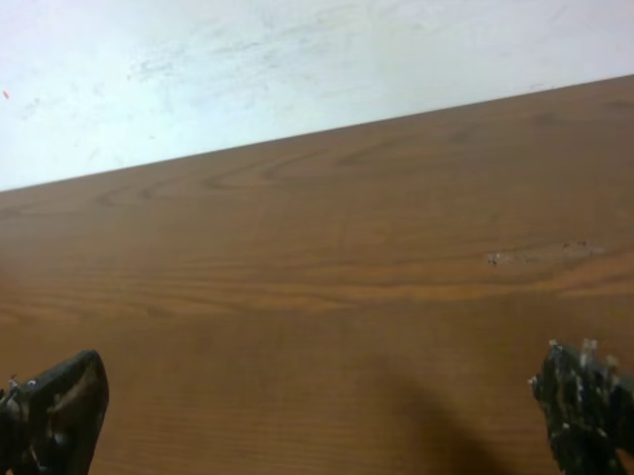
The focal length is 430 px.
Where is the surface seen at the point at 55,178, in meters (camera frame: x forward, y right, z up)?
(0.797, -0.490, 0.111)

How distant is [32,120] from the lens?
0.73 metres

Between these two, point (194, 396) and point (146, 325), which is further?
point (146, 325)

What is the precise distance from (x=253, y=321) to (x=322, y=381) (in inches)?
3.57

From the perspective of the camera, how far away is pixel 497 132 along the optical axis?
19.30 inches

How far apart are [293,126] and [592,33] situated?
386 mm

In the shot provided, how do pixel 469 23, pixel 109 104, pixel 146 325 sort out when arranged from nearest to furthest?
1. pixel 146 325
2. pixel 469 23
3. pixel 109 104

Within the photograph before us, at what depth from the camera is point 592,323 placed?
27.1 centimetres

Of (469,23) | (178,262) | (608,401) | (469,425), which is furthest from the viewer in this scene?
(469,23)

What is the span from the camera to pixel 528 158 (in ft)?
1.42

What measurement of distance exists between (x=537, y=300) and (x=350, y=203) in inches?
8.45

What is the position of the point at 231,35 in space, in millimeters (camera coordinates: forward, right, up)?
(574, -114, 272)

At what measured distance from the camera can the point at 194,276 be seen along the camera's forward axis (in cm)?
43.3

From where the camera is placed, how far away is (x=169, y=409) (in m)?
0.31

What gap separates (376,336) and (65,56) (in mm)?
638

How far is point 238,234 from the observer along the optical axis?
1.547 feet

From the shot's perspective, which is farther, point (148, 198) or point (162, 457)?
point (148, 198)

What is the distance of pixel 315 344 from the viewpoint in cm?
32.0

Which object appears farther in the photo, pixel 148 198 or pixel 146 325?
pixel 148 198

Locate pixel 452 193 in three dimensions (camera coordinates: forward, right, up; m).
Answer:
(0.422, 0.132, 0.043)

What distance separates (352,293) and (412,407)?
11.2 centimetres

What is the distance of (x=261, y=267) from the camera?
41.4cm

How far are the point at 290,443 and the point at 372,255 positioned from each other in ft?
0.57
